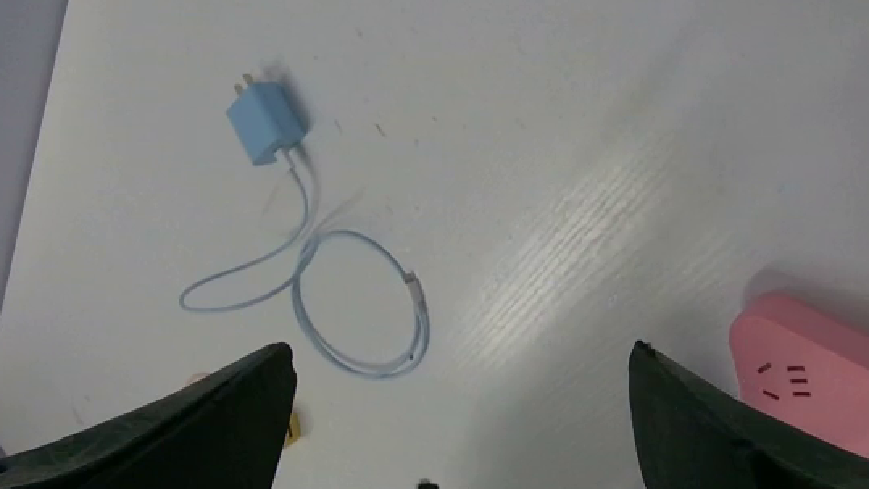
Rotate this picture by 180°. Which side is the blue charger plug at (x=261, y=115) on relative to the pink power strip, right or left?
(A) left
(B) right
B
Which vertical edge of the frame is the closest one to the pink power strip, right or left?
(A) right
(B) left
A
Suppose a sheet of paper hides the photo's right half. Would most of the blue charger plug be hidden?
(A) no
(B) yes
A
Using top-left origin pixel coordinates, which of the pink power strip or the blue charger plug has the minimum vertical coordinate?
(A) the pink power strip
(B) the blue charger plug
B
